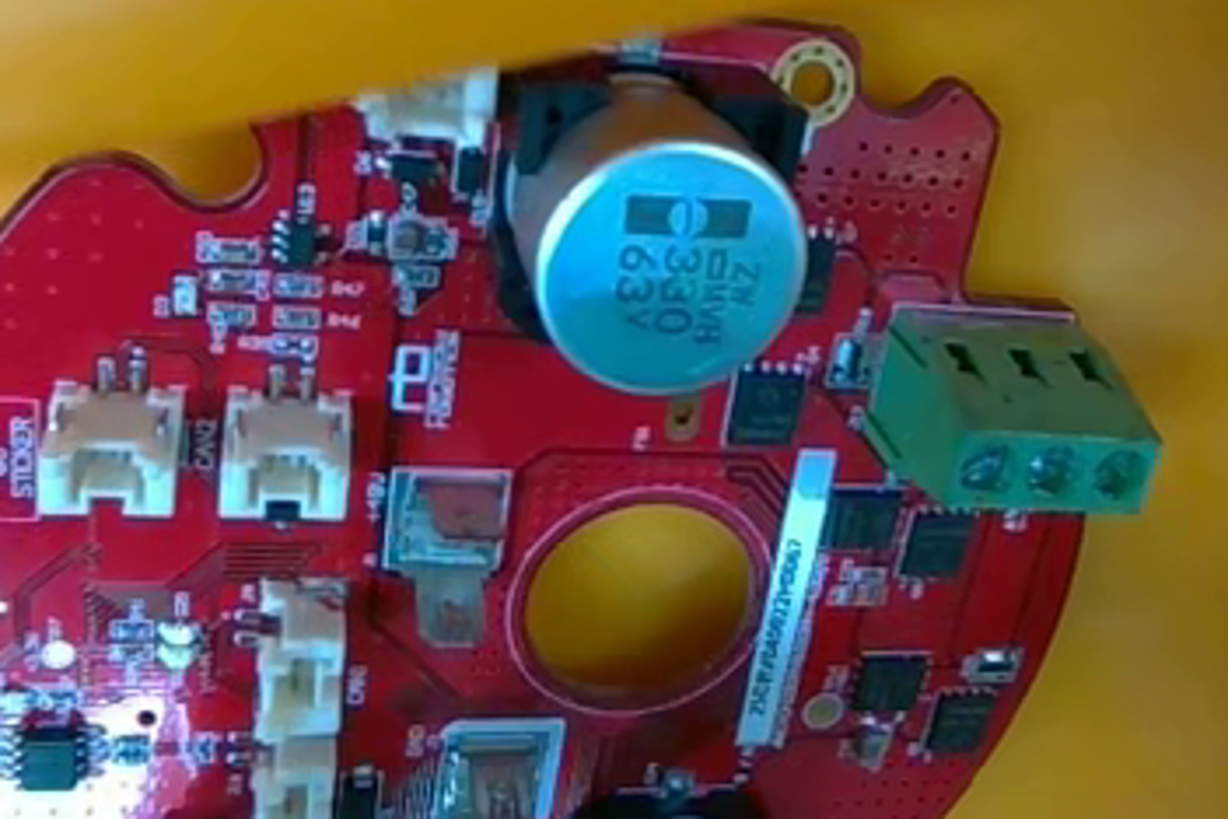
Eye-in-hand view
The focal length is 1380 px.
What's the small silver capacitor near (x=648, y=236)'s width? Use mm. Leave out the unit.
17
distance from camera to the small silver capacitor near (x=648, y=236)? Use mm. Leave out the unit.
76
